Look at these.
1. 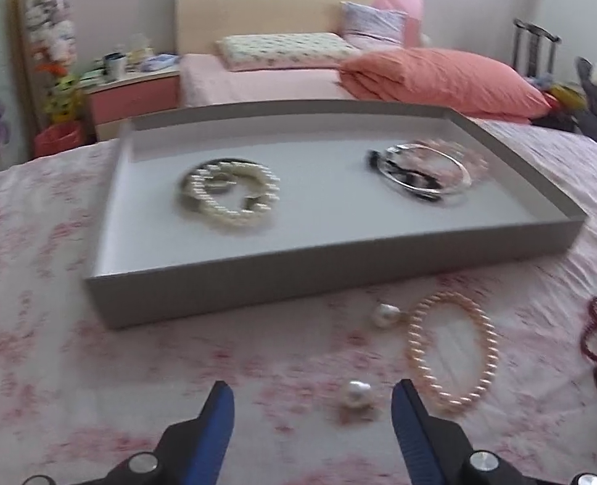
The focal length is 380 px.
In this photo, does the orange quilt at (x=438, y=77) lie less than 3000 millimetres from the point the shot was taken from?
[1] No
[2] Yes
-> 2
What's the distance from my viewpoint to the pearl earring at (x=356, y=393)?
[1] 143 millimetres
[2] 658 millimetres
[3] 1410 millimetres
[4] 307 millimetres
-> 1
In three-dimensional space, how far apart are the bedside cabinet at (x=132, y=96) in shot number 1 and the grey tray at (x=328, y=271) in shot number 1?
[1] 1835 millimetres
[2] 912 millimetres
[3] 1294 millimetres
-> 1
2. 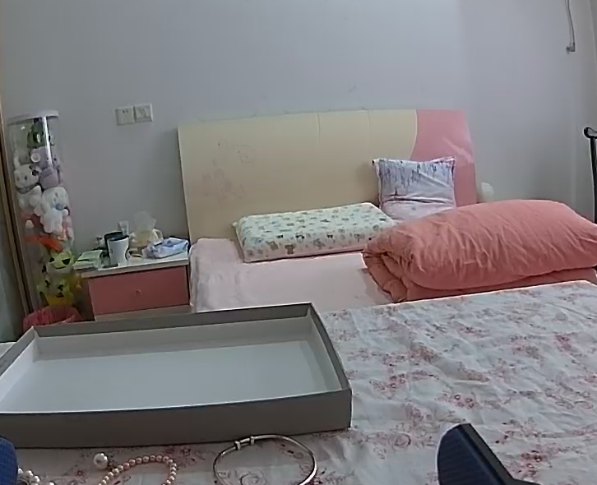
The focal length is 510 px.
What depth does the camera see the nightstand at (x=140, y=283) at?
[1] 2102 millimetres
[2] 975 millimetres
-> 1
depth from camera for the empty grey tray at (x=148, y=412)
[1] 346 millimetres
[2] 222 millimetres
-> 1
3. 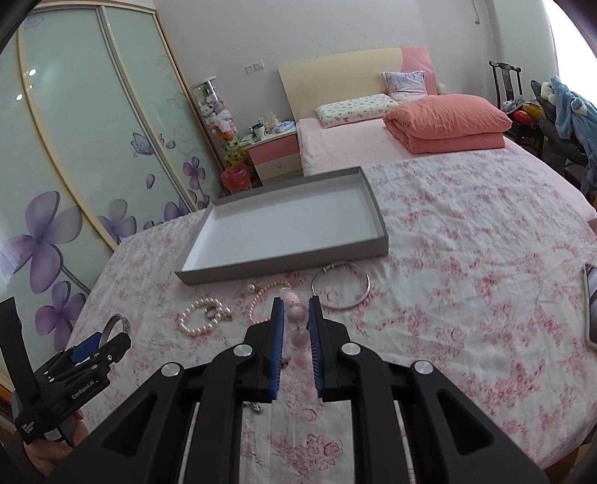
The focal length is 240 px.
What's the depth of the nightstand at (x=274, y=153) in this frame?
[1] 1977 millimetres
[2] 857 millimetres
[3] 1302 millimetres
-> 1
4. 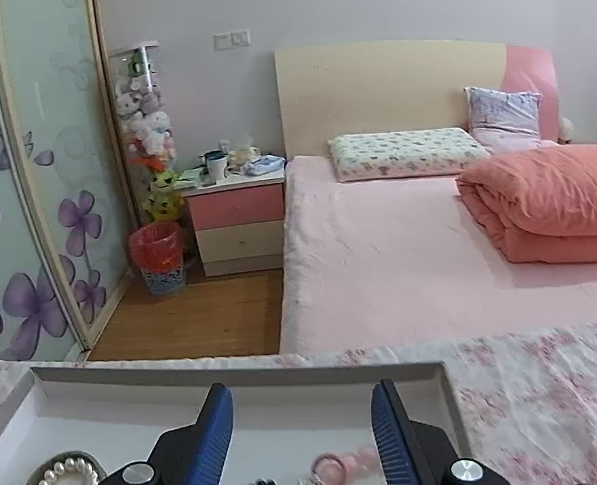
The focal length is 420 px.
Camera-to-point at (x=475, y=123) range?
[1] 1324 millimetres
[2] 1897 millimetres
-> 2
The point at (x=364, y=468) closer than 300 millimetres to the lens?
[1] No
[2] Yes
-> 2
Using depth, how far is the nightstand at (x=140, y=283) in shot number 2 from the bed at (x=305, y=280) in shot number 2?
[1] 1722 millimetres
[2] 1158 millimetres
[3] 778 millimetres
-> 3
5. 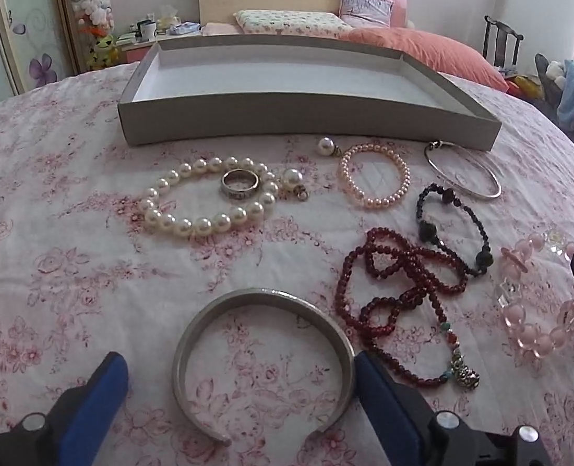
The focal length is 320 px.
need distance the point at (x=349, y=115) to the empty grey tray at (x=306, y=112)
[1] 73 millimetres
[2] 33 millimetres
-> 2
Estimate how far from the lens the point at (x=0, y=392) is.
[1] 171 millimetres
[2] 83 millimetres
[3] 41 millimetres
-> 2
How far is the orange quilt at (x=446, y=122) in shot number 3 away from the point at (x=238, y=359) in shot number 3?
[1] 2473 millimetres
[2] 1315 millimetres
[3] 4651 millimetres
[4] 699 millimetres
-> 2
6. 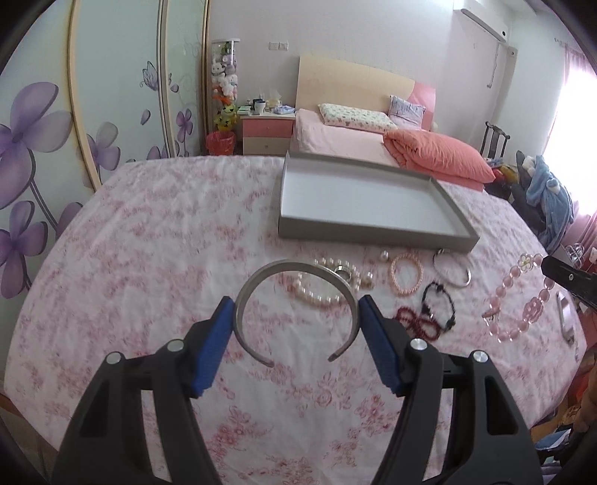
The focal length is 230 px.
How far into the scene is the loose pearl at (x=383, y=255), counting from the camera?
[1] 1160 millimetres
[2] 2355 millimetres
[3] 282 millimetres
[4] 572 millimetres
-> 3
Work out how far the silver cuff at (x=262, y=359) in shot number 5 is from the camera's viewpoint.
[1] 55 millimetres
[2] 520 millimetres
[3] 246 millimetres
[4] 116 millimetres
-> 4
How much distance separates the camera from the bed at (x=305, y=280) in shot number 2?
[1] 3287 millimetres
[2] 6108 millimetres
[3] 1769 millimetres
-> 3
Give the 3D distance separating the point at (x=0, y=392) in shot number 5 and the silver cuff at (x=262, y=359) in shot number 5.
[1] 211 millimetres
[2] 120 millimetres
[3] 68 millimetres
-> 2
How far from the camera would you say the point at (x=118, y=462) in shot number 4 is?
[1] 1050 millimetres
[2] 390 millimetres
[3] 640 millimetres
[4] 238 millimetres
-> 4
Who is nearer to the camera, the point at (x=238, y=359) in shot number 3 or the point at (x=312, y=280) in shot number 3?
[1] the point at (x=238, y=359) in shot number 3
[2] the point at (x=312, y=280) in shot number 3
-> 1
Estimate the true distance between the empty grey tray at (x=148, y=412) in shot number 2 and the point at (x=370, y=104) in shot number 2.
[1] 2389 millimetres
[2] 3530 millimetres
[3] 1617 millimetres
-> 1
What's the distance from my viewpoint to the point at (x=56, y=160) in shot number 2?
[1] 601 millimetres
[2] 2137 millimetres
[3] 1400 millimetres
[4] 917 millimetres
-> 2
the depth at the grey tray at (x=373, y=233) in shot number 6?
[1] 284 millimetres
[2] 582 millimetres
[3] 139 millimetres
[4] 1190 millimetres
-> 1
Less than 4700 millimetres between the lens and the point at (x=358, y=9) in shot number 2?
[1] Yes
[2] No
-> 1
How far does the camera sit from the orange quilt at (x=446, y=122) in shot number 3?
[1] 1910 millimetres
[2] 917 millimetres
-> 2
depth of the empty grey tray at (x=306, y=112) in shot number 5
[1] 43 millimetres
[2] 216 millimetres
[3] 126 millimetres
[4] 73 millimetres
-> 2
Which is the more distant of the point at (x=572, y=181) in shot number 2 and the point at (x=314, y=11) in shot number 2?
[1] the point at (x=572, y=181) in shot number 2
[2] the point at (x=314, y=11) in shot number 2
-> 1
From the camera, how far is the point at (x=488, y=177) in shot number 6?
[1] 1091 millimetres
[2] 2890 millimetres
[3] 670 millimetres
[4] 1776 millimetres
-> 1
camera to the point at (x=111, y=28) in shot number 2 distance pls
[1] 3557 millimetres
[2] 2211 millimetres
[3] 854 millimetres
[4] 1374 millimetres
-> 2
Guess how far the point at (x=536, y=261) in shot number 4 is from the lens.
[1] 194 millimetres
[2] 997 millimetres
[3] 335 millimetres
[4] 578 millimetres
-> 2
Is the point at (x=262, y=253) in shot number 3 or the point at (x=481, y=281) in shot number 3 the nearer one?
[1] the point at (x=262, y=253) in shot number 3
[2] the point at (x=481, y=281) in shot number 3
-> 2
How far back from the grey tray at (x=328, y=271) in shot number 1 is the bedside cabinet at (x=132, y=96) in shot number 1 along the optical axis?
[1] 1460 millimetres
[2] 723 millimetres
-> 1
